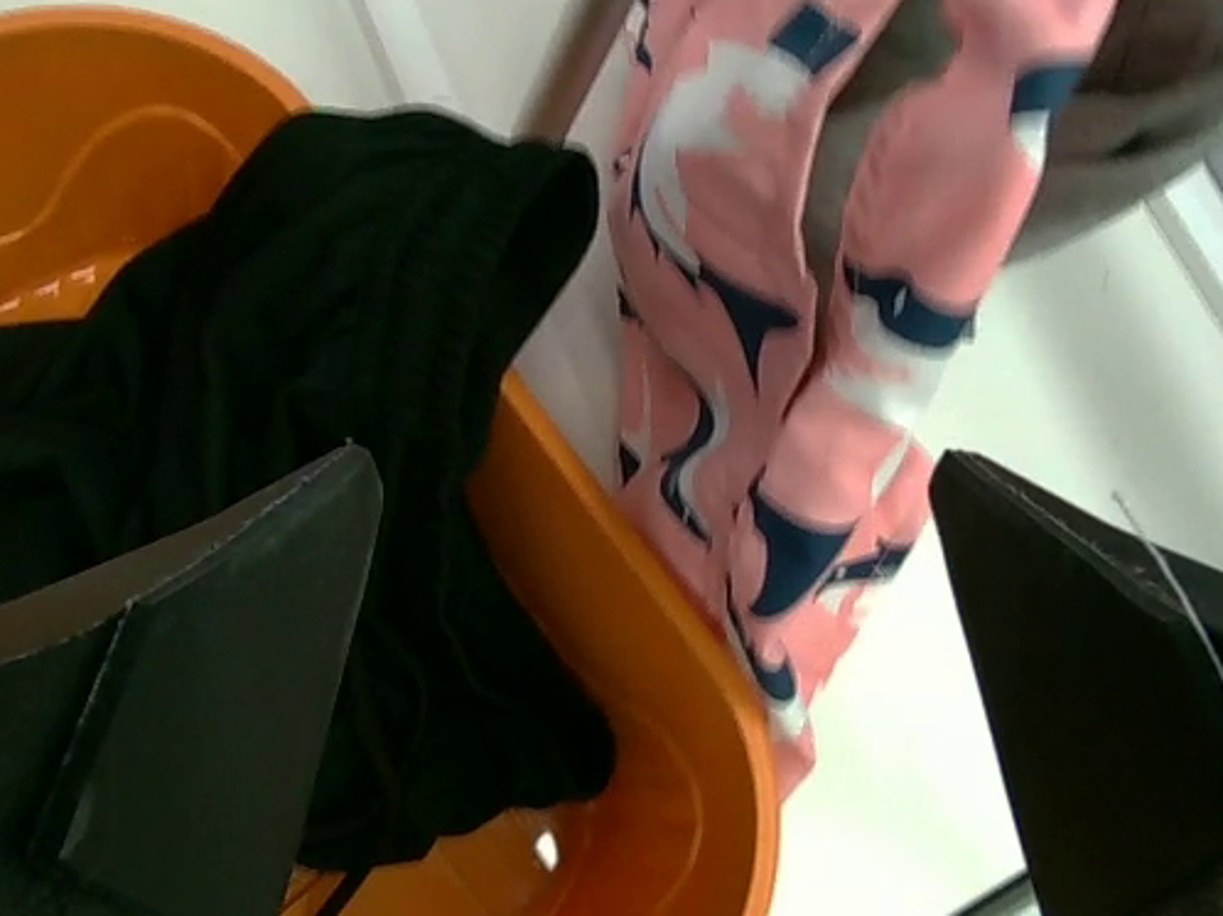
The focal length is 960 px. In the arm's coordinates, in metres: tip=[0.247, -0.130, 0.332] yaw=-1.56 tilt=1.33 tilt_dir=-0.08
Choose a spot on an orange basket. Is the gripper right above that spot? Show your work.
Orange basket: pixel (622, 588)
Going straight down, the gripper lands at: (456, 654)
Error right in the image ≈ 0.049 m
Error up in the image ≈ 0.019 m
Image right, in the arm's axes = (cos(yaw), sin(yaw)) = (cos(-1.56), sin(-1.56)) = (0.011, -1.000)
Image up, in the arm's axes = (-sin(yaw), cos(yaw)) = (1.000, 0.011)
Move = error right * image right + error up * image up = 0.049 * (0.011, -1.000) + 0.019 * (1.000, 0.011) = (0.020, -0.049) m
Goal = tip + move = (0.247, -0.130) + (0.020, -0.049) = (0.267, -0.179) m
Length of the move = sqrt(0.020^2 + (-0.049)^2) = 0.053 m
Lined up (within 0.02 m)? 0.053 >= 0.02, so no
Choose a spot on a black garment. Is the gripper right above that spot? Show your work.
Black garment: pixel (303, 315)
Going straight down, the gripper lands at: (456, 654)
Error right in the image ≈ -0.067 m
Error up in the image ≈ 0.099 m
Image right, in the arm's axes = (cos(yaw), sin(yaw)) = (cos(-1.56), sin(-1.56)) = (0.011, -1.000)
Image up, in the arm's axes = (-sin(yaw), cos(yaw)) = (1.000, 0.011)
Move = error right * image right + error up * image up = -0.067 * (0.011, -1.000) + 0.099 * (1.000, 0.011) = (0.098, 0.068) m
Goal = tip + move = (0.247, -0.130) + (0.098, 0.068) = (0.345, -0.062) m
Length of the move = sqrt(0.098^2 + 0.068^2) = 0.119 m
Lined up (within 0.02 m)? 0.119 >= 0.02, so no
